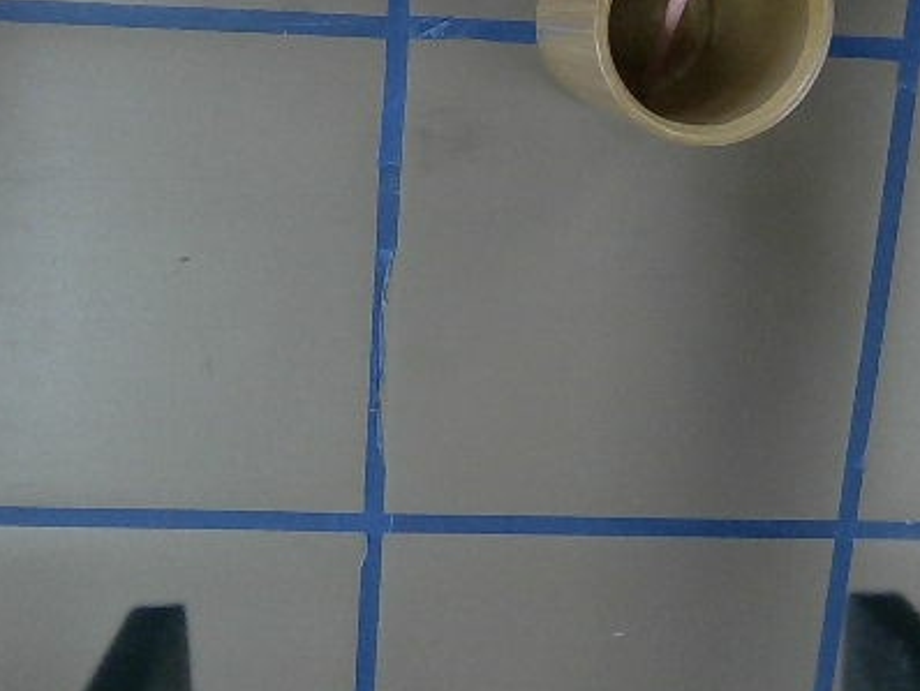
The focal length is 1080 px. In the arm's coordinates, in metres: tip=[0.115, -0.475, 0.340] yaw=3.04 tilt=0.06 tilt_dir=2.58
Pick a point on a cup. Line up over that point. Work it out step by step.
Cup: pixel (752, 42)
Where the gripper would land: (416, 256)
Gap right in the image ≈ 0.131 m
Gap up in the image ≈ 0.093 m
Image right, in the arm's axes = (cos(yaw), sin(yaw)) = (cos(3.04), sin(3.04)) = (-0.995, 0.101)
Image up, in the arm's axes = (-sin(yaw), cos(yaw)) = (-0.101, -0.995)
Move = gap right × image right + gap up × image up = 0.131 × (-0.995, 0.101) + 0.093 × (-0.101, -0.995) = (-0.140, -0.079) m
New position = tip + move = (0.115, -0.475) + (-0.140, -0.079) = (-0.025, -0.554) m
Distance to move = √((-0.140)² + (-0.079)²) = 0.161 m
Lined up before moving (within 0.02 m)? 0.161 ≥ 0.02, so no
